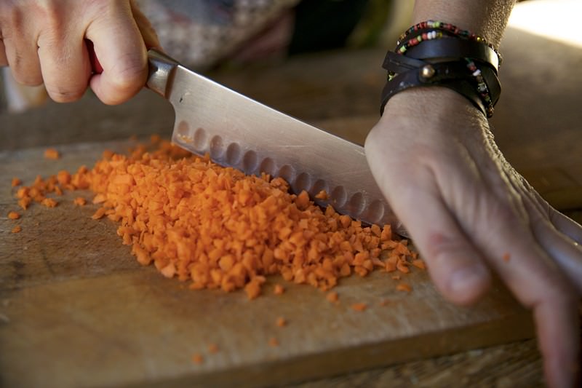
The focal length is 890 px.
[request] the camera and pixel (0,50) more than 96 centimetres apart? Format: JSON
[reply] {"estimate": false}
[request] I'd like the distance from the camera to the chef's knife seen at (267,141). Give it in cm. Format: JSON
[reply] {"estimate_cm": 44.7}
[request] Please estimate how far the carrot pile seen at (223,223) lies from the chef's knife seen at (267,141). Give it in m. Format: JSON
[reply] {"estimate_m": 0.065}
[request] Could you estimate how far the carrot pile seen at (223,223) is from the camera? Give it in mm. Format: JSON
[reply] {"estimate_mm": 398}
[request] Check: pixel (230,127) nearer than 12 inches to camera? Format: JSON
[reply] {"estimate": false}
